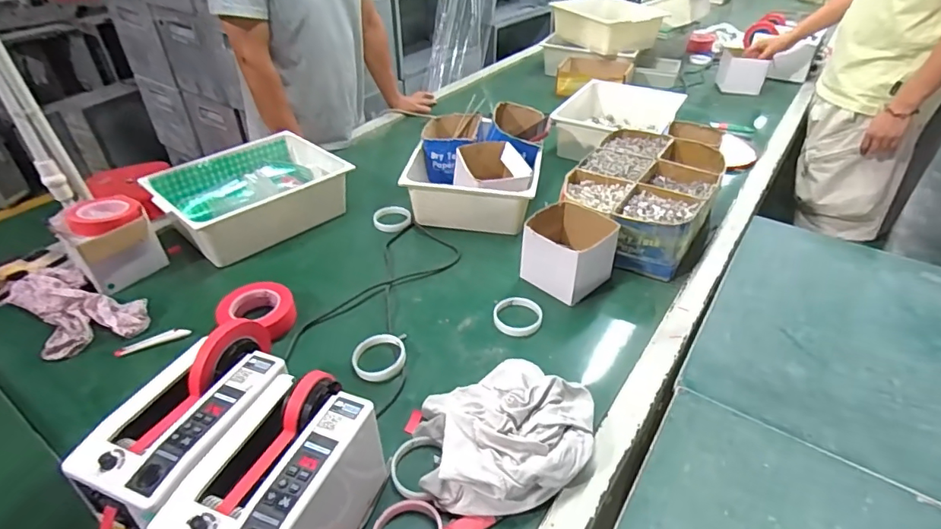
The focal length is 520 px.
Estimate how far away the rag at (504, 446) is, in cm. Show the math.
Edge pixels: (415, 435), (594, 435)
Actual size ≈ 23.6 cm
Size in the image = 594 − 415 = 179 px
Distance = focal length × actual size / size in the image = 520 × 23.6 / 179 = 68.6 cm
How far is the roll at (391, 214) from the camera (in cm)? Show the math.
Edge pixels: (372, 219), (412, 219)
Actual size ≈ 9.0 cm
Size in the image = 412 − 372 = 40 px
Distance = focal length × actual size / size in the image = 520 × 9.0 / 40 = 117.0 cm
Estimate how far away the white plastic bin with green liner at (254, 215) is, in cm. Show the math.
Edge pixels: (173, 226), (355, 166)
Actual size ≈ 43.2 cm
Size in the image = √((355 − 173)² + (226 − 166)²) = 192 px
Distance = focal length × actual size / size in the image = 520 × 43.2 / 192 = 117.0 cm
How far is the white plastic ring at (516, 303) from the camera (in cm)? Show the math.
Edge pixels: (492, 316), (543, 316)
Actual size ≈ 9.0 cm
Size in the image = 543 − 492 = 51 px
Distance = focal length × actual size / size in the image = 520 × 9.0 / 51 = 91.8 cm
